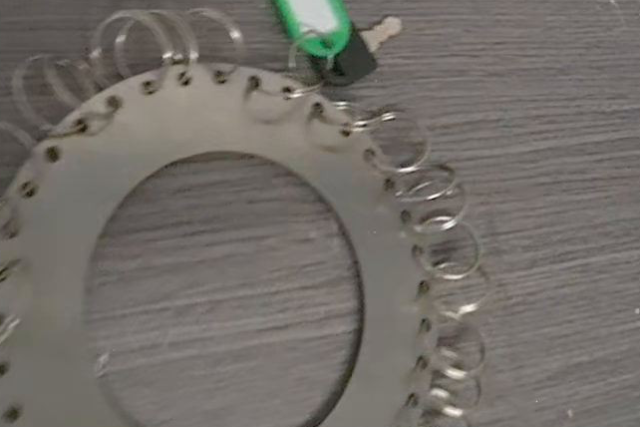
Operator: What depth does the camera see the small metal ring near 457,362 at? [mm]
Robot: 225
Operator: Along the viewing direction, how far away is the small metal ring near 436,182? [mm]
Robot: 236
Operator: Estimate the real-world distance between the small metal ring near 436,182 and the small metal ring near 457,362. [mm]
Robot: 58
